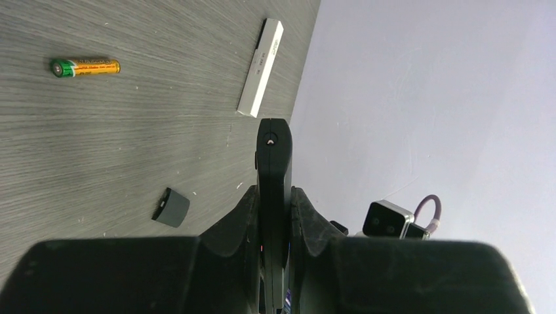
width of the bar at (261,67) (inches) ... 1.3
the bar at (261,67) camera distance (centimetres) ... 43.1
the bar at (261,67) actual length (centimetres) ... 15.5
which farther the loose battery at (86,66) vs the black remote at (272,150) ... loose battery
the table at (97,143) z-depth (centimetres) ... 21.4
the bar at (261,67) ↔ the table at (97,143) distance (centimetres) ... 27.5
